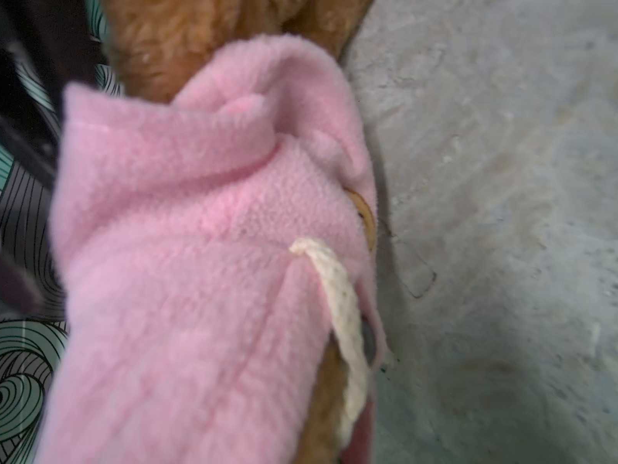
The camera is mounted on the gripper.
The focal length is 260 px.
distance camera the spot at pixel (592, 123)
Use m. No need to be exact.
0.10 metres

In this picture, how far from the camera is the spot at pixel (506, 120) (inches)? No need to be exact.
5 inches

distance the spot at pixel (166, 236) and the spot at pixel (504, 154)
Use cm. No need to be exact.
13 centimetres

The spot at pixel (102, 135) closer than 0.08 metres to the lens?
Yes

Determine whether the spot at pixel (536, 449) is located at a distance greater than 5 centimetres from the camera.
Yes

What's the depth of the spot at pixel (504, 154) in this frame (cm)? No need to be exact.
12 centimetres

